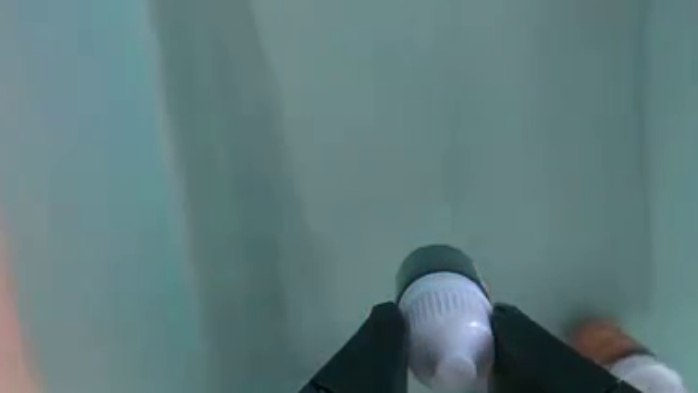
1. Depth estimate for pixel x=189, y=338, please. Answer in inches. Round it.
6 inches
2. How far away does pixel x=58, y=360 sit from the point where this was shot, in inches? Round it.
6 inches
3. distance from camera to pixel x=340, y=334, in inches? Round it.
6 inches
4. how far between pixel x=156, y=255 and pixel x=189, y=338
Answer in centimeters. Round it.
2 centimeters
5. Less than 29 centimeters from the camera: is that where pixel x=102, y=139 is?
yes
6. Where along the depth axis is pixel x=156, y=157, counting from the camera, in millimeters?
151 millimeters
